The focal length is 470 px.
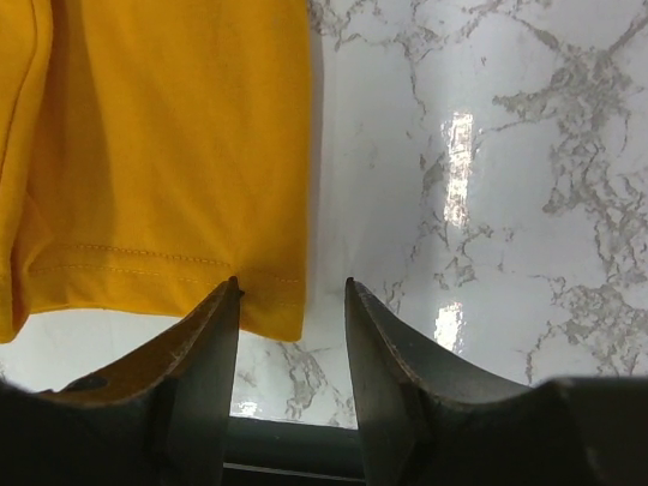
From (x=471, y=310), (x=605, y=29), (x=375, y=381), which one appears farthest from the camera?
(x=471, y=310)

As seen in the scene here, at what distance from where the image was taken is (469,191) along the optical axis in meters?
0.14

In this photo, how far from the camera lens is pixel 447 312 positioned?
152mm

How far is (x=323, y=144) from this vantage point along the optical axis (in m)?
0.14

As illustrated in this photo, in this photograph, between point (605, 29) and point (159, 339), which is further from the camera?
point (605, 29)

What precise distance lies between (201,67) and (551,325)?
13.2 cm

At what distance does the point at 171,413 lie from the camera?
0.07 m

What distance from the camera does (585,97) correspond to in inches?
5.08

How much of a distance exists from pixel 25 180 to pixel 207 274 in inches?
2.32

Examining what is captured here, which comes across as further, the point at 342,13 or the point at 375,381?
the point at 342,13

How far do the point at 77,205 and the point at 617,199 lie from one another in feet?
0.54

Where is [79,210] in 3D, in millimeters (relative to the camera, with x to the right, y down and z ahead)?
(-80, -11, 148)

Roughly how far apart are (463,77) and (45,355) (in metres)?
0.18

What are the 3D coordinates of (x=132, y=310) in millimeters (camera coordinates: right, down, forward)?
(-66, 23, 159)

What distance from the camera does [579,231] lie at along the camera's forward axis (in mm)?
140

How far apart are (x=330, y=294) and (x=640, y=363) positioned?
97 mm

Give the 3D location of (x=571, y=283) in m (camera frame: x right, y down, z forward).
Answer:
(0.074, 0.012, 0.145)

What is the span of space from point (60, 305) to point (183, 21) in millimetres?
99

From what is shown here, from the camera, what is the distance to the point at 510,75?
129 millimetres

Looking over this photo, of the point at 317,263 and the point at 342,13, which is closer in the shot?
the point at 342,13

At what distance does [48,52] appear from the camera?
4.90 inches

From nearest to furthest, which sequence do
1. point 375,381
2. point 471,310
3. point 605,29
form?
point 375,381 → point 605,29 → point 471,310

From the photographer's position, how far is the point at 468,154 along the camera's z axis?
0.449 feet
